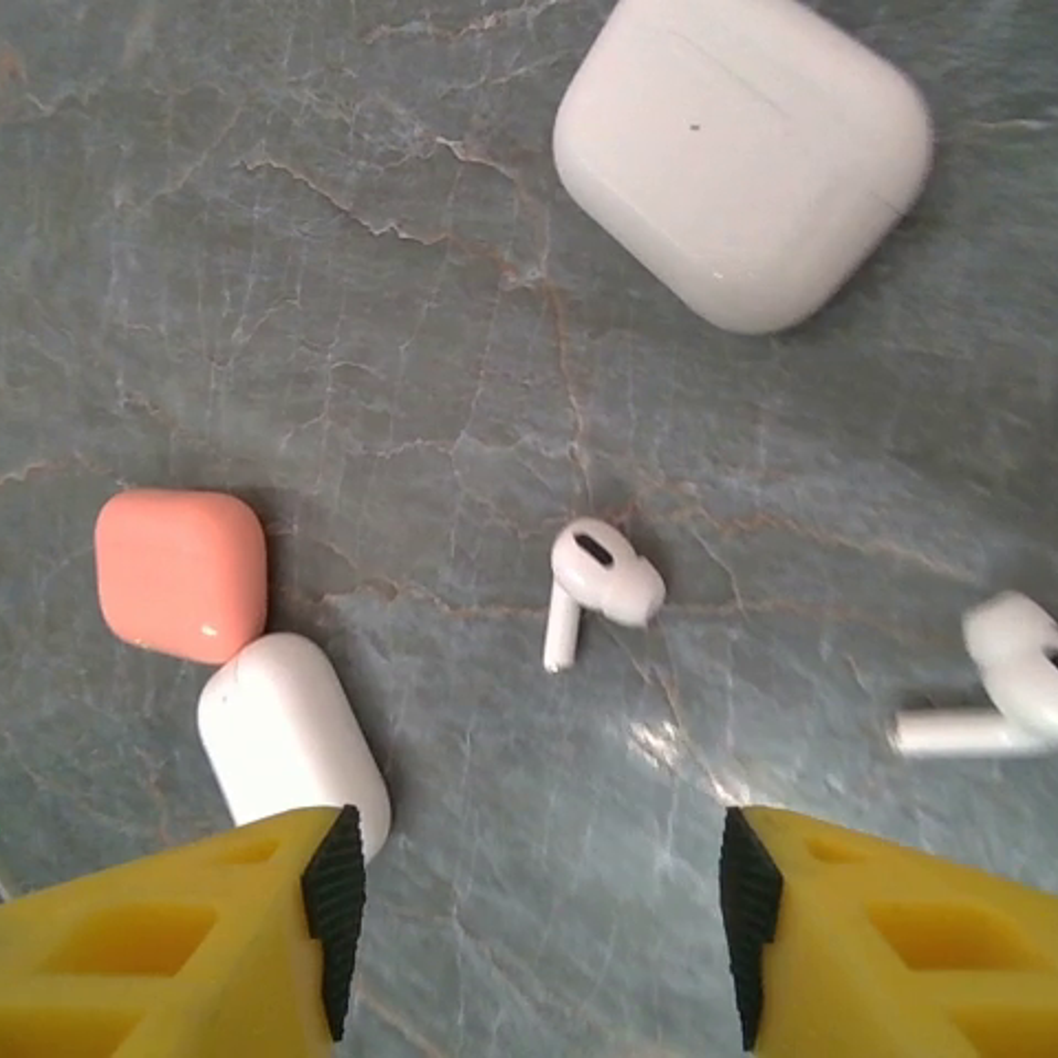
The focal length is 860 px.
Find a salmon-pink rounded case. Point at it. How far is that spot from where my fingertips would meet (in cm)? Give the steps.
Where the fingertips would meet: at (541, 845), depth: about 9.3 cm
Salmon-pink rounded case: at (181, 574), depth: about 21.9 cm
Forward = object depth - fingertip depth = 21.9 - 9.3 = 12.6 cm
Right of the fingertips: about -9.1 cm
Down from the fingertips: about -2.2 cm
Total distance = sqrt(forward^2 + right^2 + down^2) = sqrt(12.6^2 + (-9.1)^2 + (-2.2)^2) = 15.7 cm
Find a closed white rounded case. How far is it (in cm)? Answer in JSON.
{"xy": [743, 150], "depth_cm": 12.9}
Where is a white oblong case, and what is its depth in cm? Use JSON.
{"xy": [292, 752], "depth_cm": 20.0}
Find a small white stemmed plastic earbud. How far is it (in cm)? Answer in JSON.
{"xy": [596, 583], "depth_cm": 15.8}
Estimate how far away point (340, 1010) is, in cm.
8.6
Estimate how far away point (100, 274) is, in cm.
26.3
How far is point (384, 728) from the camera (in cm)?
20.9
